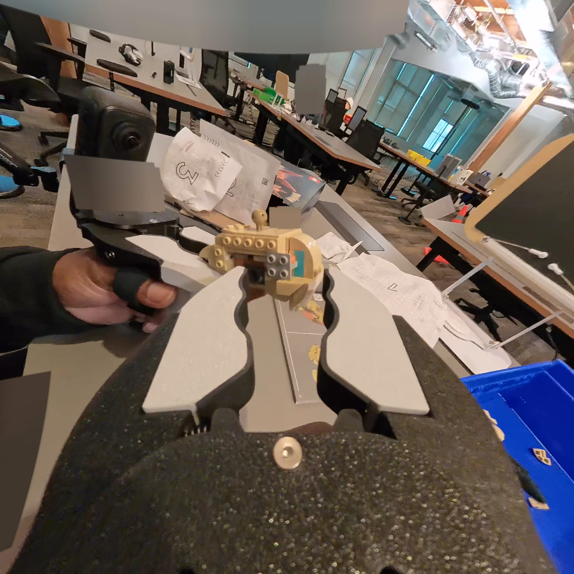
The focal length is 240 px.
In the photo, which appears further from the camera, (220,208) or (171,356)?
(220,208)

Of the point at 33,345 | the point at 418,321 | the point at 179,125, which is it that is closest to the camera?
the point at 33,345

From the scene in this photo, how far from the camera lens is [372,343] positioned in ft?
0.26

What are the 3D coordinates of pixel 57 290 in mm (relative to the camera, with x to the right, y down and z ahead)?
(-187, 3, 196)

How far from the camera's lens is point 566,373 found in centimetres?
34.8

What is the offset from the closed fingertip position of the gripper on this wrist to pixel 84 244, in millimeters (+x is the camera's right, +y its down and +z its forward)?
(-272, -47, 179)

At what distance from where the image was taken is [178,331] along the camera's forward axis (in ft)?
0.28

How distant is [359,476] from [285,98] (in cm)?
397.9

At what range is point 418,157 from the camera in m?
4.21

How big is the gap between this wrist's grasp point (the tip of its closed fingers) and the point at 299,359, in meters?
0.20

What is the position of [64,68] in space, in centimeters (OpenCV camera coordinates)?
(-173.9, -171.1, 188.2)

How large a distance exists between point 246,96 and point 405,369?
20.192 feet

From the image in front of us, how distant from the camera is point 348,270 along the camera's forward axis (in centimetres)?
48.8

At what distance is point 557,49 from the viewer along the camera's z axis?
3.42 meters

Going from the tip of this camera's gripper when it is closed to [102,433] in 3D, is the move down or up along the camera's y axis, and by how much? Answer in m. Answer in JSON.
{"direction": "down", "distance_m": 0.043}

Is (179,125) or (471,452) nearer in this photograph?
(471,452)

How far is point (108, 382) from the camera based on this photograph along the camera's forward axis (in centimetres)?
6.7

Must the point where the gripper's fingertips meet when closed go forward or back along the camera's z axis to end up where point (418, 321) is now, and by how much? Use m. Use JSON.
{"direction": "forward", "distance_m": 0.281}

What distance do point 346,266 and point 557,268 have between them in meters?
0.35

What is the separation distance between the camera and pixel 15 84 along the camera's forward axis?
0.38 m

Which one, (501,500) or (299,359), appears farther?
(299,359)

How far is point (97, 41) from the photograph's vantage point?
1.73 m

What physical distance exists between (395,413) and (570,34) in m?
6.15

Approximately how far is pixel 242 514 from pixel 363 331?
0.06 meters

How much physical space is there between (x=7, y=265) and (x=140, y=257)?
139 millimetres

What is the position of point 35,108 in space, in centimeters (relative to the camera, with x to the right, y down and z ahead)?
(-237.5, -168.6, 227.3)

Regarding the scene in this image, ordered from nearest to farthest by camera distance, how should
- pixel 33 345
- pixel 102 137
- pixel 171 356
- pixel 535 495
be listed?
pixel 171 356, pixel 102 137, pixel 33 345, pixel 535 495
